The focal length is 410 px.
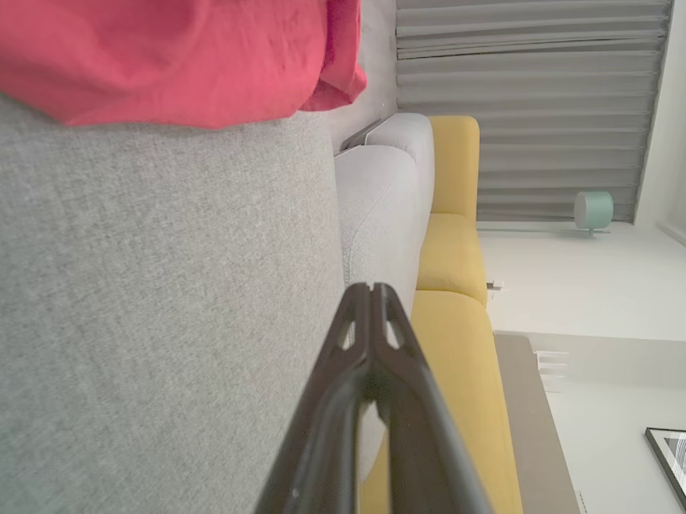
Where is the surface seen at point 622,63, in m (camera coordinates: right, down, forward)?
(2.184, -1.520, 3.065)

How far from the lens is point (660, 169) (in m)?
3.223

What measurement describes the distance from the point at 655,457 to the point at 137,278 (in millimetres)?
2108

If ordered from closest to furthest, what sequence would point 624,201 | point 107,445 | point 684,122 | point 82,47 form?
point 82,47
point 107,445
point 684,122
point 624,201

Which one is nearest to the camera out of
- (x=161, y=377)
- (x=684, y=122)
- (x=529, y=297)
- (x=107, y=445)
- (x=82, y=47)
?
(x=82, y=47)

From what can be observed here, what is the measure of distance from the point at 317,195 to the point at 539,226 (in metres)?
3.673

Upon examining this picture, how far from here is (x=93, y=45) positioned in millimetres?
100

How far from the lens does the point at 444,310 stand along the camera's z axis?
5.326 ft

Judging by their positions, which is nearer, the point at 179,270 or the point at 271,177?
the point at 179,270

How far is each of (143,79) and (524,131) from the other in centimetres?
379.1

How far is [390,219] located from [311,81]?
2.391 feet

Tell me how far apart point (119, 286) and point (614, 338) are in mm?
2264

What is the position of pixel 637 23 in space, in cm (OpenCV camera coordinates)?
(223.6, -178.6, 295.1)

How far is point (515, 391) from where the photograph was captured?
160.8cm

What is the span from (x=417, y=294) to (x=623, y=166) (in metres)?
2.744

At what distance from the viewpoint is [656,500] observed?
1.384m

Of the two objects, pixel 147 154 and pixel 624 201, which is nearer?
pixel 147 154

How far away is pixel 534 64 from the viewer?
3.210 meters

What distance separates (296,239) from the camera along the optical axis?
0.899ft

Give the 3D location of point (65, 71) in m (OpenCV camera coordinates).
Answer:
(-0.063, -0.042, 0.096)

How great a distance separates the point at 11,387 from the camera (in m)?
0.107

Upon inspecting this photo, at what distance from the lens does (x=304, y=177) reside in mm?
292

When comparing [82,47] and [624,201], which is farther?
[624,201]
